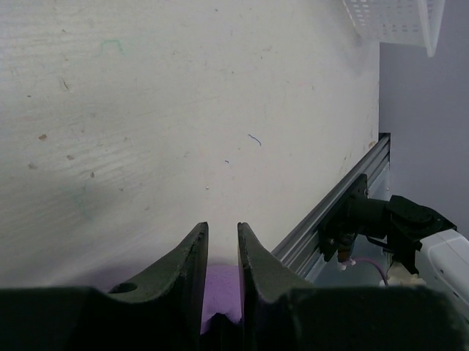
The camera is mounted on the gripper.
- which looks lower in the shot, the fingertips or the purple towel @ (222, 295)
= the purple towel @ (222, 295)
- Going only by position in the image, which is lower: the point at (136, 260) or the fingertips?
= the point at (136, 260)
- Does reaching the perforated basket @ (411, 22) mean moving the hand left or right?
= right
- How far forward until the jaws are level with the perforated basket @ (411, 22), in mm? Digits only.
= 308
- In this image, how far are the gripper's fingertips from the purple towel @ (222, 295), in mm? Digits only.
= 102
